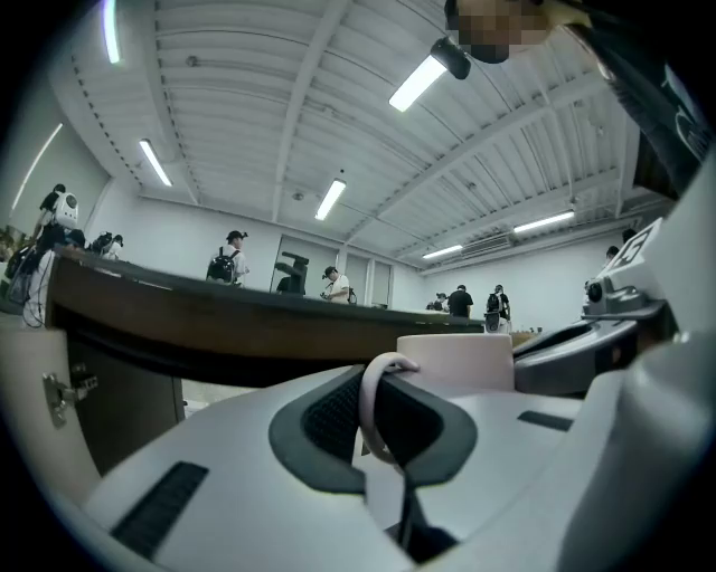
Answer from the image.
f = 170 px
[request] Using depth, how far is the point at <380, 257> from the point at <437, 265>? Roughly is fine. Reply in plain English.
[reply] About 181 centimetres.
[request] Is the point at <212, 286> less than 6 centimetres out from the lens?
[reply] No.
[request] Distance between the point at <212, 286> and the point at <455, 194> please
Roughly is fine. Reply in plain English.
[reply] I'd say 332 centimetres.
[request] please estimate depth for the point at <339, 205>
Roughly is fine. Reply in plain English.
[reply] Maybe 316 centimetres.
[request] What depth does the camera see the point at <380, 257> at? Roughly is fine. Reply in plain English.
[reply] About 501 centimetres.
